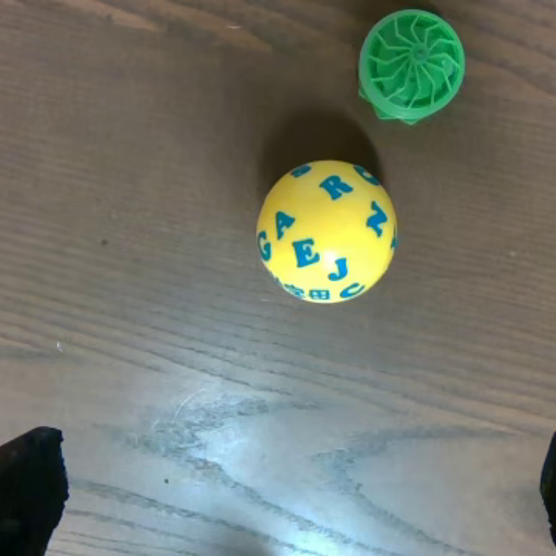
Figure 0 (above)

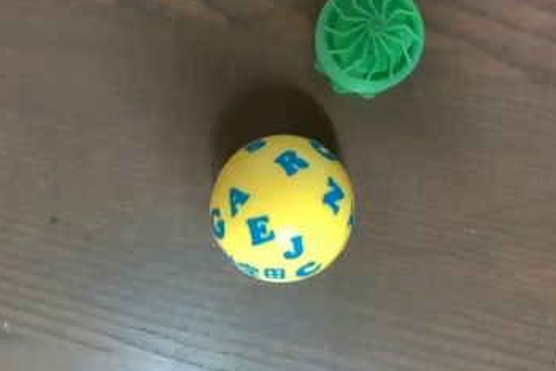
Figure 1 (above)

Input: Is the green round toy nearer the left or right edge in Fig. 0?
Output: Right.
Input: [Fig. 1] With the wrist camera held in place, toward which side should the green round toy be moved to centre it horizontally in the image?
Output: Left.
